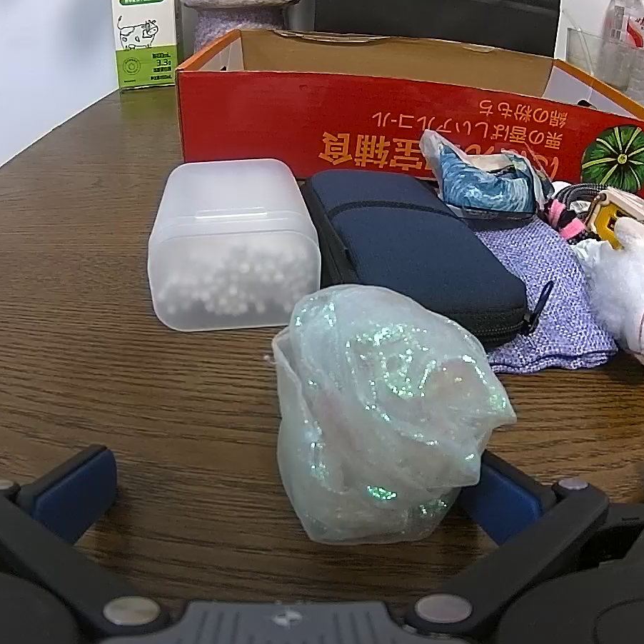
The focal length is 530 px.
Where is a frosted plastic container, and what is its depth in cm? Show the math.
Pixel: (232, 246)
Edges: (148, 249), (317, 239)
Size in pixels = sqrt((317 - 148)**2 + (249 - 239)**2) = 169 px
Real size ~ 6.1 cm
Depth = focal length * real size / size in pixels = 530 * 6.1 / 169 = 19.1 cm
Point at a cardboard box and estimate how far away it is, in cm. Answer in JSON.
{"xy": [315, 101], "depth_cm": 26.9}
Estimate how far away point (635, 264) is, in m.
0.176
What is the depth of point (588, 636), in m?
0.048
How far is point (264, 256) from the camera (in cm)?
19.0
